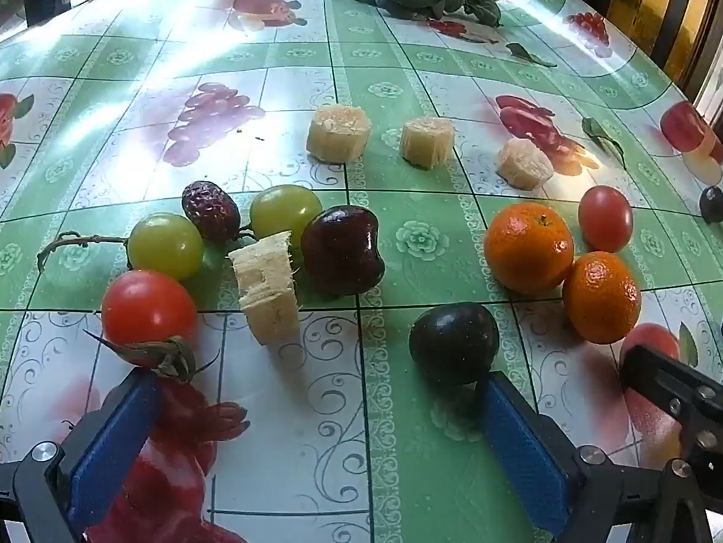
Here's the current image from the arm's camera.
Width across the dark cherry @ x=338, y=245, please. [centimeters] Number only.
2.4
Find the depth of the red tomato @ x=146, y=306. [centimeters] Number only.
10.1
